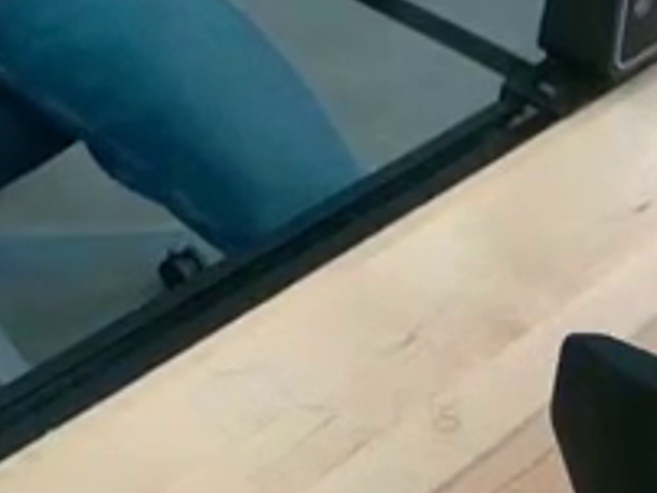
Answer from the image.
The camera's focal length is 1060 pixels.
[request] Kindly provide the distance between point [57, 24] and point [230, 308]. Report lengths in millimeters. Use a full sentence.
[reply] The segment joining point [57, 24] and point [230, 308] has a length of 395 mm.
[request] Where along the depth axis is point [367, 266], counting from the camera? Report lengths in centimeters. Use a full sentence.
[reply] The range from the camera to point [367, 266] is 32 cm.
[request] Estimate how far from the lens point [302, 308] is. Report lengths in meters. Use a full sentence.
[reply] The z-distance from the camera to point [302, 308] is 0.30 m.
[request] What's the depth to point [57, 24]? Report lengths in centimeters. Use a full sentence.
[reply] The z-distance from the camera to point [57, 24] is 64 cm.
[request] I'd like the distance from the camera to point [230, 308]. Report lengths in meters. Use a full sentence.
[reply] Point [230, 308] sits 0.30 m from the camera.
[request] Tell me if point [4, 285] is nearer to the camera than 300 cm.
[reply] Yep
